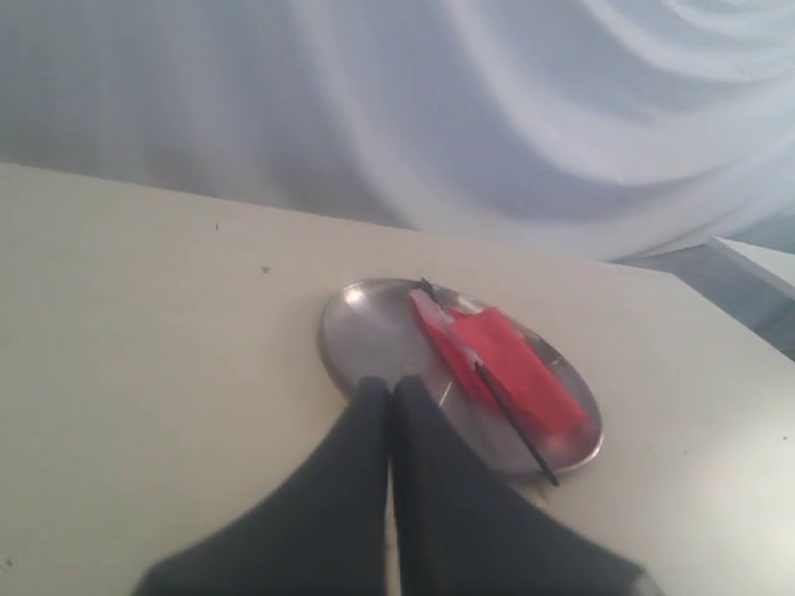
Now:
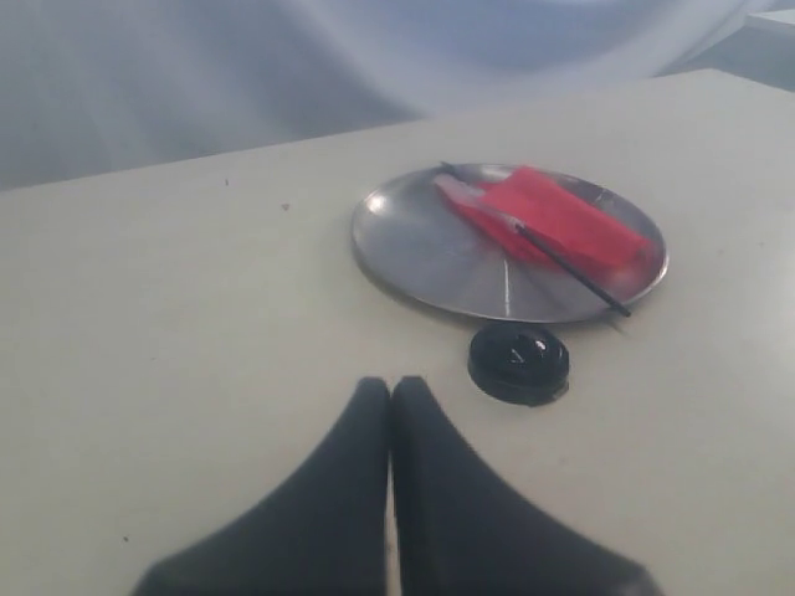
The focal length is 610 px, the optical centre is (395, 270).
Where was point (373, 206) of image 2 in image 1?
[349, 298]
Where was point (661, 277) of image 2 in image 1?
[592, 457]
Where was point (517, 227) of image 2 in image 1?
[475, 364]
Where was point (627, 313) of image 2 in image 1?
[556, 482]
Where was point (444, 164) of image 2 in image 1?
[424, 281]
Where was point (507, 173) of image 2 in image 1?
[479, 309]
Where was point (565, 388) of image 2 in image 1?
hidden
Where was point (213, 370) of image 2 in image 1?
[149, 412]
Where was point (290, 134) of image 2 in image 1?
[282, 199]
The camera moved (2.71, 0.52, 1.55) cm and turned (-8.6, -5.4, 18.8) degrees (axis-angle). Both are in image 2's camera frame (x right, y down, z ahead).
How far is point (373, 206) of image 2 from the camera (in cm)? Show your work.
Match in image 1: (349, 298)
Lens distortion: small
Corrected for the turn = (349, 298) rotated by (8.6, 5.4, -18.8) degrees = (402, 212)
Parallax in x = 402 - 373 = 29 px
Pixels from centre = 402 - 395 = 7 px
Depth = (focal length × move right - pixels from centre × move ahead) / parallax = (610 × 2.71 - 7 × 1.55) / 29 = (1653.1 - 10.85) / 29 = 1642.25 / 29 = 56.6 cm
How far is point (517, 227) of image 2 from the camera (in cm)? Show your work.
Match in image 1: (475, 364)
Lens distortion: small
Corrected for the turn = (475, 364) rotated by (8.6, 5.4, -18.8) degrees = (544, 234)
Parallax in x = 544 - 517 = 27 px
Pixels from centre = 544 - 395 = 149 px
Depth = (focal length × move right - pixels from centre × move ahead) / parallax = (610 × 2.71 - 149 × 1.55) / 27 = (1653.1 - 230.95) / 27 = 1422.15 / 27 = 52.7 cm
